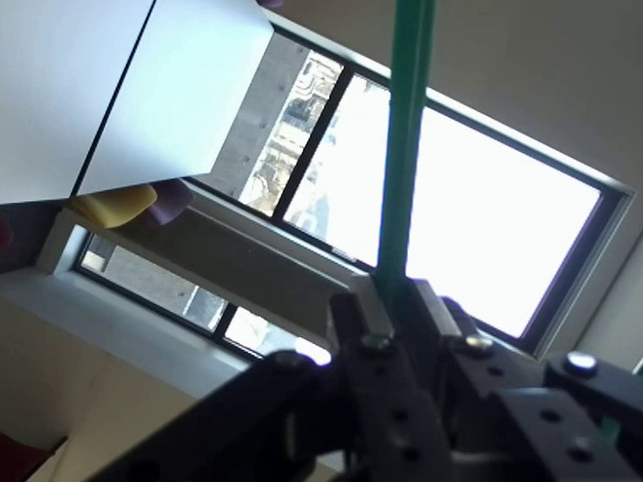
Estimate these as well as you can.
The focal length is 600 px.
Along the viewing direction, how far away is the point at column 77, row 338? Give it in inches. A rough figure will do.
107

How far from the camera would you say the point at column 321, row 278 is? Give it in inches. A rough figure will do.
124

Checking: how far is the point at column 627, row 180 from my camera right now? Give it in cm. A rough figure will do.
322

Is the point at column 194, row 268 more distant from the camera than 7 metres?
no

